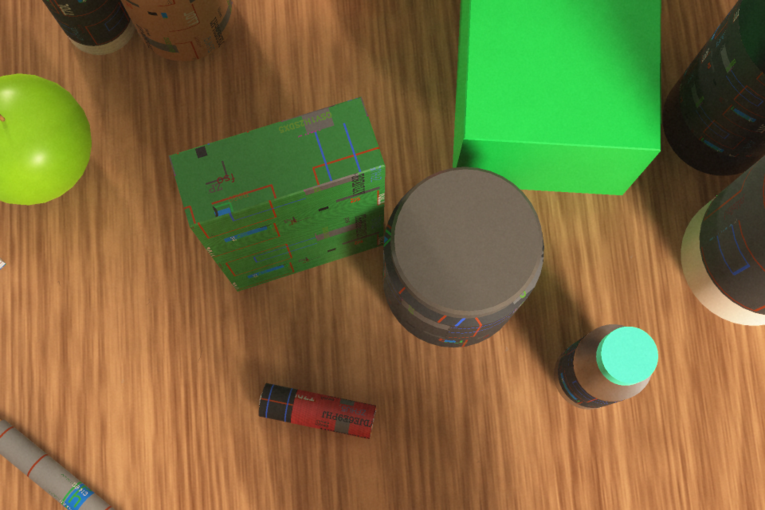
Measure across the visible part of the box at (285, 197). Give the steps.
Actual size ≈ 9.8 cm
Edge pixels: (190, 227), (384, 167)
Size in pixels = √((384 − 190)² + (227 − 167)²) = 203 px
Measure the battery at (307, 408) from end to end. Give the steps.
Actual size ≈ 7.0 cm
Edge pixels: (260, 399), (373, 422)
Size in pixels = √((373 − 260)² + (422 − 399)²) = 115 px
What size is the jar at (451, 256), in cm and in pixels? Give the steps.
Actual size ≈ 8.7 cm
Edge pixels: (383, 254), (542, 259)
Size in pixels = √((542 − 383)² + (259 − 254)²) = 159 px
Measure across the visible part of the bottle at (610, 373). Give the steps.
Actual size ≈ 4.0 cm
Edge pixels: (585, 336), (627, 397)
Size in pixels = √((627 − 585)² + (397 − 336)²) = 74 px
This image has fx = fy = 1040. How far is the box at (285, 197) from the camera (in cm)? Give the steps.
Depth = focal length × actual size / size in pixels = 1040 × 9.8 / 203 = 50.2 cm
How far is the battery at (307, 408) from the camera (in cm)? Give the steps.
Depth = focal length × actual size / size in pixels = 1040 × 7.0 / 115 = 63.3 cm
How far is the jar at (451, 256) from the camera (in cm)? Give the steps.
Depth = focal length × actual size / size in pixels = 1040 × 8.7 / 159 = 56.9 cm
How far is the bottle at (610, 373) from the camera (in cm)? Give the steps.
Depth = focal length × actual size / size in pixels = 1040 × 4.0 / 74 = 56.2 cm
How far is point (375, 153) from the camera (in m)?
0.505
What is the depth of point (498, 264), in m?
0.554
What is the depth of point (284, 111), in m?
0.695
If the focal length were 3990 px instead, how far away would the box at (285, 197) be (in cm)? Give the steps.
Depth = focal length × actual size / size in pixels = 3990 × 9.8 / 203 = 192.6 cm
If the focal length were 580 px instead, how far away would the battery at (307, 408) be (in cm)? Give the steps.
Depth = focal length × actual size / size in pixels = 580 × 7.0 / 115 = 35.3 cm
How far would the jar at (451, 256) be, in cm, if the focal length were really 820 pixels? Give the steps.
Depth = focal length × actual size / size in pixels = 820 × 8.7 / 159 = 44.9 cm
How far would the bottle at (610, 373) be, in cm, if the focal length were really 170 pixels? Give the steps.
Depth = focal length × actual size / size in pixels = 170 × 4.0 / 74 = 9.2 cm
